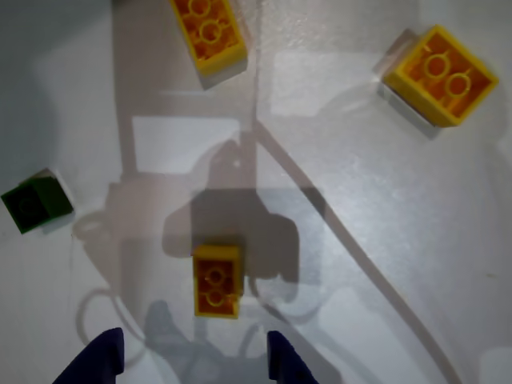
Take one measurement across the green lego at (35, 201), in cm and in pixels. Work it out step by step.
Actual size ≈ 1.7 cm
Endpoints: (25, 182), (47, 221)
Apparent size = sqrt((47 - 25)^2 + (221 - 182)^2) = 45 px
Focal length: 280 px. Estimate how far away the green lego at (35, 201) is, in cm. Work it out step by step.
Distance from the camera = focal length * actual size / apparent size = 280 * 1.7 / 45 = 10.6 cm
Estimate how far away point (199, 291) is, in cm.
10.6
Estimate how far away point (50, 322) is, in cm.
13.7
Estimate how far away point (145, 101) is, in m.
0.11
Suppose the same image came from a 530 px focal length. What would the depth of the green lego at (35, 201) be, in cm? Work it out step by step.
Distance from the camera = focal length * actual size / apparent size = 530 * 1.7 / 45 = 20.0 cm
